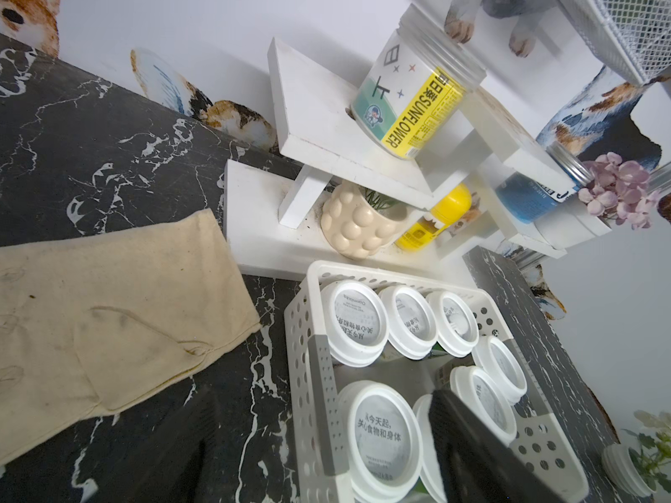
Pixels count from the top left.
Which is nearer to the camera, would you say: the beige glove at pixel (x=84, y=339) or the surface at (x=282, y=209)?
the beige glove at pixel (x=84, y=339)

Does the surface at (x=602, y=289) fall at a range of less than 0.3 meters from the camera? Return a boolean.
false

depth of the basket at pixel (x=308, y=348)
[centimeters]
approx. 23.5 centimeters

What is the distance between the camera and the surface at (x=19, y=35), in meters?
approx. 0.304 meters

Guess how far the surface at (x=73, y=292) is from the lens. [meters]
approx. 0.193 meters

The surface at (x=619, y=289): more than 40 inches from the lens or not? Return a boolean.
false

